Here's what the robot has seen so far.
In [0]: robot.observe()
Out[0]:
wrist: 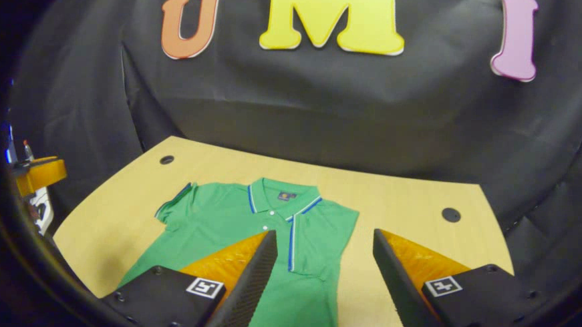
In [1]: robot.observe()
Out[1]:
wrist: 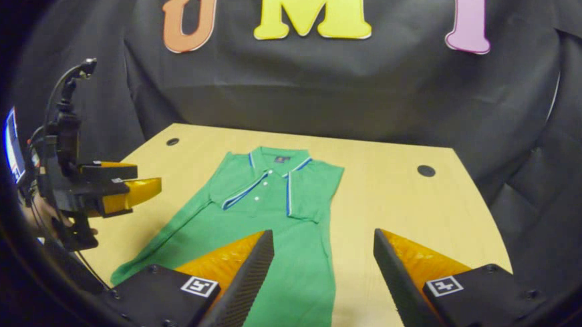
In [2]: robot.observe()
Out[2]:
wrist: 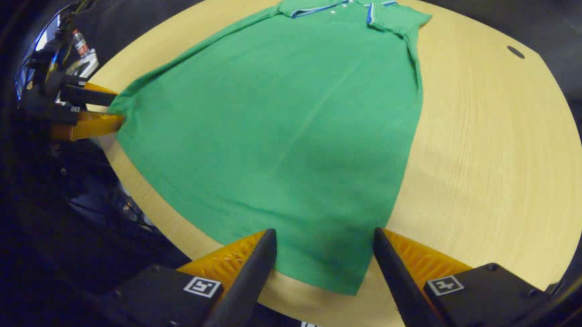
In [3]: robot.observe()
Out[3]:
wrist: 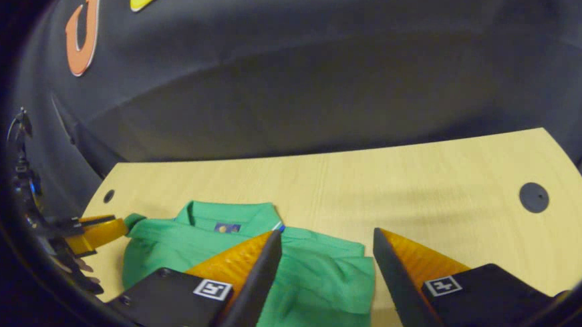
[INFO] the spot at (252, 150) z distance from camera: 14.2 inches.
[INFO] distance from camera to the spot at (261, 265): 3.9 inches.
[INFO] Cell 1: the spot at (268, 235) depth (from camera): 5.7 inches.
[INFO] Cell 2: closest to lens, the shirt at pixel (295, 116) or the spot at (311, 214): The spot at (311, 214).
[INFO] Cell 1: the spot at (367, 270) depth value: 12.1 inches.
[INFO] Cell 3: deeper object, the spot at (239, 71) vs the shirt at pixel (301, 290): The spot at (239, 71).
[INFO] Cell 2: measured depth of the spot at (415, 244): 4.1 inches.
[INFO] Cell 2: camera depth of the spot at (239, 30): 12.5 inches.
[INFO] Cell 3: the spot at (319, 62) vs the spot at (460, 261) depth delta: 2.9 inches.
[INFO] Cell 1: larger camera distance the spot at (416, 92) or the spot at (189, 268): The spot at (416, 92).
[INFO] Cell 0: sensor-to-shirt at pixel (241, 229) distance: 16.7 inches.
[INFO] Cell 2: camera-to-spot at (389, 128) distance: 7.2 inches.
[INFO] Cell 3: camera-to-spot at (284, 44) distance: 8.1 inches.
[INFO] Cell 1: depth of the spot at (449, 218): 14.2 inches.
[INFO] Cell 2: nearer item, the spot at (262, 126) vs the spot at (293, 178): The spot at (293, 178).
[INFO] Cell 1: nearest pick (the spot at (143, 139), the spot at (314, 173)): The spot at (314, 173).
